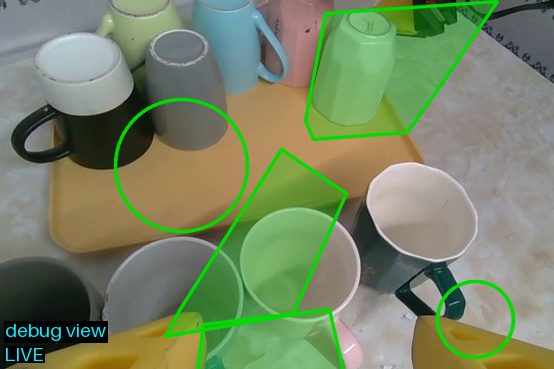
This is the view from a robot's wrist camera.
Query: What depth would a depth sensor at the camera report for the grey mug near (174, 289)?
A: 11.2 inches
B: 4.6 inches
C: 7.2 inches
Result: A
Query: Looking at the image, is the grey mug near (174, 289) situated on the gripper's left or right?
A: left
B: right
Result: A
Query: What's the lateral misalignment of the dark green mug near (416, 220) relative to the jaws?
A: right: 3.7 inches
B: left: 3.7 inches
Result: A
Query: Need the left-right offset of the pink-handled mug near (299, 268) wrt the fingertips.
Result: Left: 0.3 inches.
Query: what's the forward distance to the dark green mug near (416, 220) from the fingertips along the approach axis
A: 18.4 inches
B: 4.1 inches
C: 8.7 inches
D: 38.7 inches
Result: C
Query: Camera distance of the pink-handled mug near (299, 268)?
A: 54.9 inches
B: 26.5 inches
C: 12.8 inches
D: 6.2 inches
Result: C
